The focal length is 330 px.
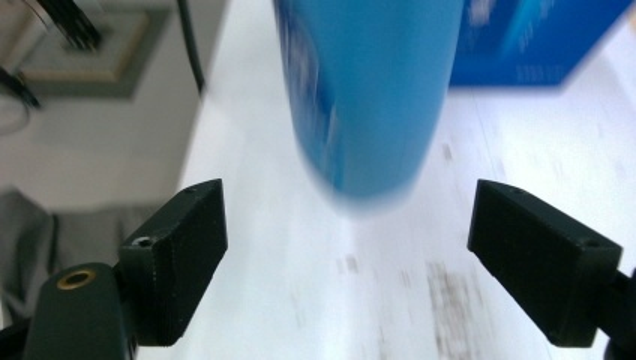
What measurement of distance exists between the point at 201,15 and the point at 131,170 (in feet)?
2.70

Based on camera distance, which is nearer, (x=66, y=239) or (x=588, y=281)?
(x=588, y=281)

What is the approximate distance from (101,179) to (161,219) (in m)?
1.25

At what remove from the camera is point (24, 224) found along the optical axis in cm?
36.7

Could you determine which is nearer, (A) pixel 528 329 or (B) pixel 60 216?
(A) pixel 528 329

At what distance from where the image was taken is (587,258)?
0.06 meters

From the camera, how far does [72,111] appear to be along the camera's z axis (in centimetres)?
126.0

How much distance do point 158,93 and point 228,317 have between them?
1248mm

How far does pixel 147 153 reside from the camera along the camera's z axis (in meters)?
1.15

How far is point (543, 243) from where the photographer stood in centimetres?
7.3

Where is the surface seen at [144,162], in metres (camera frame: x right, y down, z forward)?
(-0.599, -0.058, 1.127)

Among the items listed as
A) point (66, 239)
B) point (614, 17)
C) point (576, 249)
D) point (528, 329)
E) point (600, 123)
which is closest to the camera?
point (576, 249)

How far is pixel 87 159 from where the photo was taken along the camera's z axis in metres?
1.15

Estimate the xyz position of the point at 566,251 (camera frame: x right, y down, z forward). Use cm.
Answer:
(5.2, 1.5, 6.7)

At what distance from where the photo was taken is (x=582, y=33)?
0.28 meters

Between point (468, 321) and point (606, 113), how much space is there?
0.870ft

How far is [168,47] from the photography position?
4.611 feet

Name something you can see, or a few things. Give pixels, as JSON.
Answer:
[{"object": "bottle", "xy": [371, 90]}]
